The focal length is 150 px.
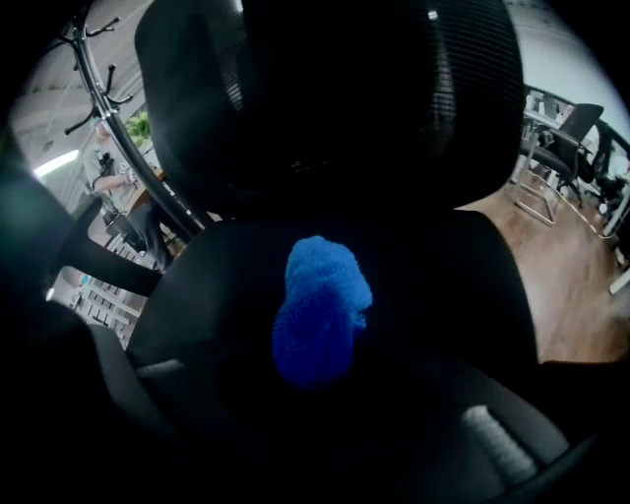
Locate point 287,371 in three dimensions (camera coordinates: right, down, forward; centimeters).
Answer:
(-1.6, 6.5, 6.6)

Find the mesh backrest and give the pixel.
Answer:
[336,97]

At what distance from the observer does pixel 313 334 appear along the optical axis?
7.1cm

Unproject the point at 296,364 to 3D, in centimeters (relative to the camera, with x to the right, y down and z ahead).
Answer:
(-1.1, 6.0, 6.6)

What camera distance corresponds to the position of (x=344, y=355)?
7.0 centimetres

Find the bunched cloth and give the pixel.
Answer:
(320, 309)

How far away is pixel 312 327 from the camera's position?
0.236 feet

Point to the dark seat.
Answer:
(443, 265)

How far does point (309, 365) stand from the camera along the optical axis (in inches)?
2.60

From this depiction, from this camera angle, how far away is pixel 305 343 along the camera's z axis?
6.9cm

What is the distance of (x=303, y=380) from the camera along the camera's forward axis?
0.211ft

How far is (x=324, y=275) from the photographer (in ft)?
0.291

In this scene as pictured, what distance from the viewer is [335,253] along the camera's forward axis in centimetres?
9.8
